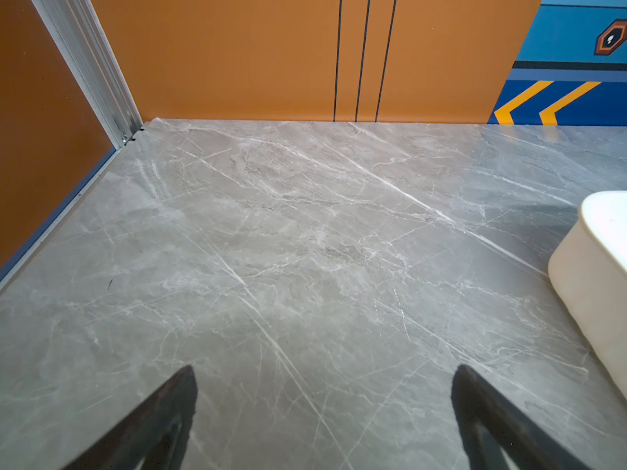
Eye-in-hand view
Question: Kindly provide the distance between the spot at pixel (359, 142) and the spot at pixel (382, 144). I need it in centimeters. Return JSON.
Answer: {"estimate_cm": 3.3}

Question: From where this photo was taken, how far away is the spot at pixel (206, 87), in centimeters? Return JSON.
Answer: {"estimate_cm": 41.7}

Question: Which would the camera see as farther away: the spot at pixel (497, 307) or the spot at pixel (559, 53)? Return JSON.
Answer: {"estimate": "spot at pixel (559, 53)"}

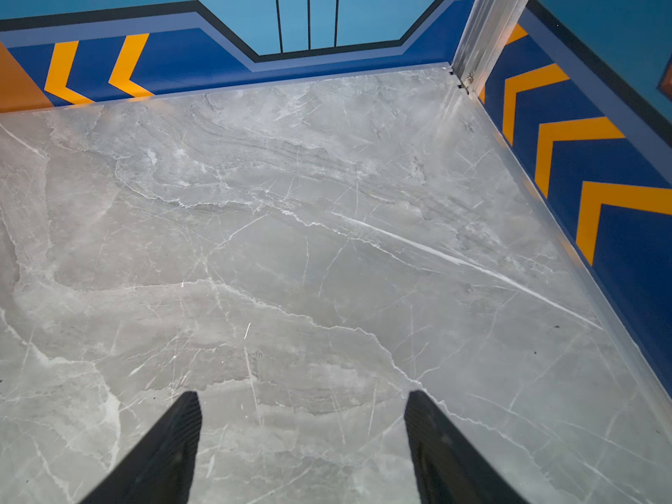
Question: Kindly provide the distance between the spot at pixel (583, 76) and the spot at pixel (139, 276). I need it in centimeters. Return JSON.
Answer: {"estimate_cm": 45.8}

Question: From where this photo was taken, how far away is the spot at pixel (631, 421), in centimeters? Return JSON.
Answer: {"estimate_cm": 21.9}

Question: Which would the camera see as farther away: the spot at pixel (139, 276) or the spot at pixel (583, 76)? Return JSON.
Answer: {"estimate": "spot at pixel (583, 76)"}

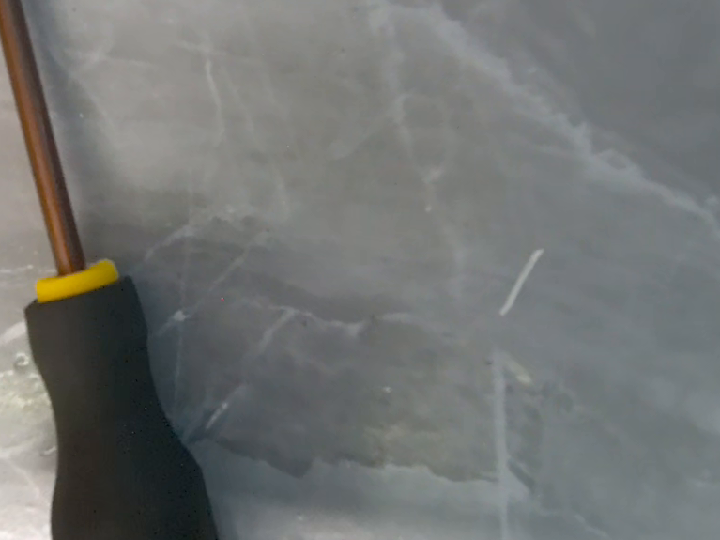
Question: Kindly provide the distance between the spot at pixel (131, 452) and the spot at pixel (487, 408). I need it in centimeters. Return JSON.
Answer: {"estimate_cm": 6.2}

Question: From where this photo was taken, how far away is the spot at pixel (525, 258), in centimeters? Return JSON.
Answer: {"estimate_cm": 12.0}

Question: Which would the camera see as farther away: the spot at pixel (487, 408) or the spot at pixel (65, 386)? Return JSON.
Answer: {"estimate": "spot at pixel (487, 408)"}

